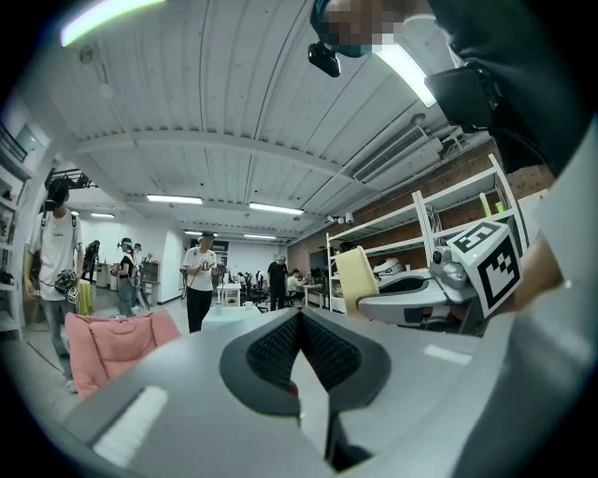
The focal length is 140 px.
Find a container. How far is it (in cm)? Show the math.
Position in the image: (355, 277)
Edges: (340, 285), (374, 277)
Span in the image = sqrt((374 - 340)**2 + (285 - 277)**2) = 35 px
Physical span ~ 4.9 cm
Distance = focal length * physical span / span in the image = 140 * 4.9 / 35 = 19.6 cm
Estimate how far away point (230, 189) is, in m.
2.978
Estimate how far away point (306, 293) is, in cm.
404.5
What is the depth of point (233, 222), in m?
4.914
